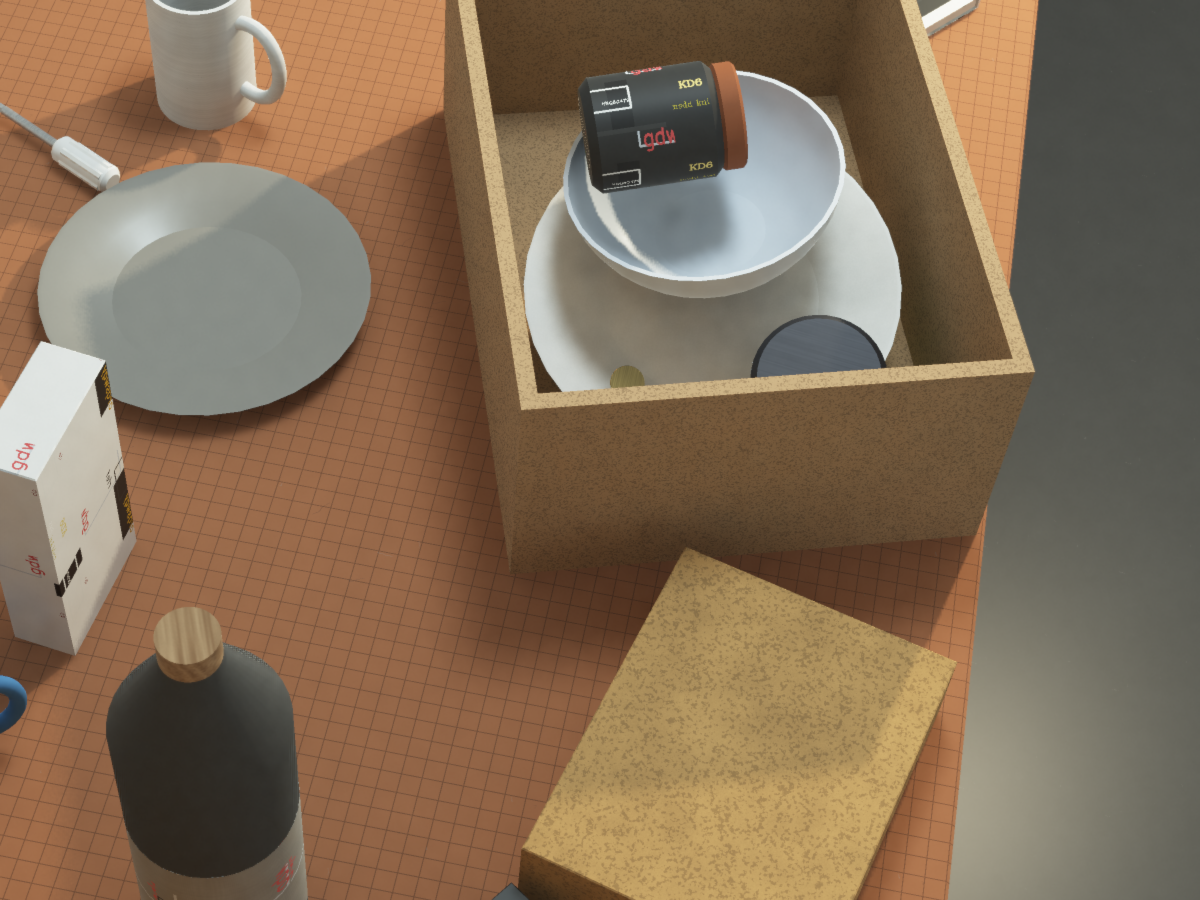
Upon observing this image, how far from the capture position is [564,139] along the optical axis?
5.386 feet

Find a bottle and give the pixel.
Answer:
[207,769]

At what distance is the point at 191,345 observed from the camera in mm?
1508

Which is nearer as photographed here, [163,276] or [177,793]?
[177,793]

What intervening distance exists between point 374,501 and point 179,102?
1.158ft

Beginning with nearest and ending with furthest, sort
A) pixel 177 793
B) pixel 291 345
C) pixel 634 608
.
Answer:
1. pixel 177 793
2. pixel 634 608
3. pixel 291 345

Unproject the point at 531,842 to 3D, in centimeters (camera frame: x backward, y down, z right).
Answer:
(-125.4, 21.4, -3.7)

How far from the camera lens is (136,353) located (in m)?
1.50

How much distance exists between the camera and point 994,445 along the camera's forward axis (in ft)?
4.55

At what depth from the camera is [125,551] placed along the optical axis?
1.41m

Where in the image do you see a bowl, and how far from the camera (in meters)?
[722,205], 1.516 meters

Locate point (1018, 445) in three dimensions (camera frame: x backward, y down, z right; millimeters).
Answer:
(-2609, -5, 476)

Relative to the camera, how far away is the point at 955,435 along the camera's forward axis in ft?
4.50

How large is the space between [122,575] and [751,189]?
479 millimetres

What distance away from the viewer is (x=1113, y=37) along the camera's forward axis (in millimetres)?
3016

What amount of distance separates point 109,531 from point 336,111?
0.42 m

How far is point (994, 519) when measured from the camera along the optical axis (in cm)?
254.6

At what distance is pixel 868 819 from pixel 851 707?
0.234 feet

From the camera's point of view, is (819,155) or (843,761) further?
(819,155)
